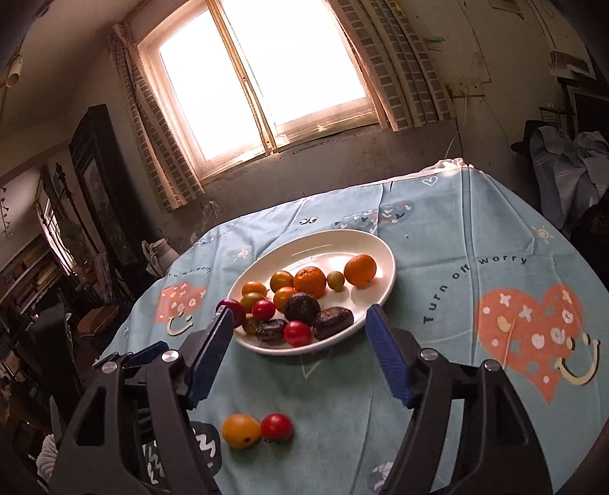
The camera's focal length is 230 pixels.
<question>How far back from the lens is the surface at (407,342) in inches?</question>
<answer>Looks like 3.2 inches.</answer>
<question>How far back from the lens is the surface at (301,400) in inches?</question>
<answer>Roughly 7.9 inches.</answer>
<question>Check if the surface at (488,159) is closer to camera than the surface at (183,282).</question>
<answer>No.</answer>
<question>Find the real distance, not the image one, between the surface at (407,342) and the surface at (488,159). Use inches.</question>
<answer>Somewhere around 48.1 inches.</answer>
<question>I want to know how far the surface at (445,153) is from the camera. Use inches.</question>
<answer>I'd say 34.6 inches.</answer>
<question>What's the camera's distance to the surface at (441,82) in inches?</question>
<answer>Approximately 24.1 inches.</answer>
